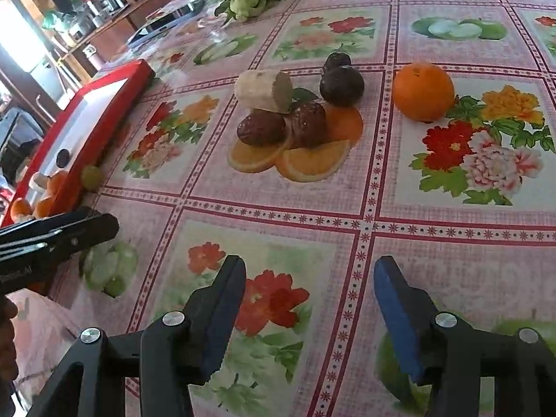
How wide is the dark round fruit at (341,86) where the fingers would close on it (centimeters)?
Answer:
2.8 cm
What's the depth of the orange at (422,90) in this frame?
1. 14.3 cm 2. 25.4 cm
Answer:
1
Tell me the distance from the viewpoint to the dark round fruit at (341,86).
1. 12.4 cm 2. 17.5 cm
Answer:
2
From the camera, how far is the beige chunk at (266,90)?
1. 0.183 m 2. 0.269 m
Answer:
1
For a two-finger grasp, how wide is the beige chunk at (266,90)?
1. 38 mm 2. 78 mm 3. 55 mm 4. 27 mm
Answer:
4
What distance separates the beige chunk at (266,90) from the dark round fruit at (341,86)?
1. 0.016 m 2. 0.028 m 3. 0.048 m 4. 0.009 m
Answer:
3
